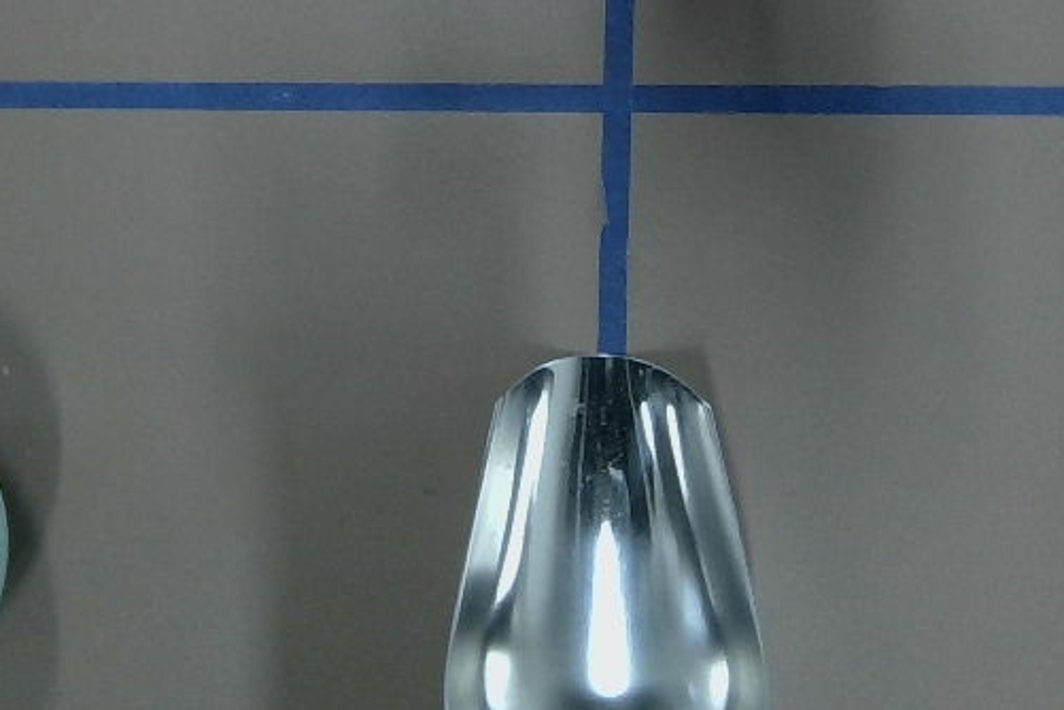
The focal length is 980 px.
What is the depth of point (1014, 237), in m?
0.34
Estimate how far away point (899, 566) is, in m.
0.33
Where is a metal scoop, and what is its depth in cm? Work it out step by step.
Position in the image: (606, 613)
Endpoints: (470, 544), (742, 544)
Size in pixels = 742 - 470 = 272 px
Actual size ≈ 8.9 cm
Distance from the camera = focal length * actual size / size in pixels = 980 * 8.9 / 272 = 32.1 cm
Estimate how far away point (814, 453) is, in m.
0.34
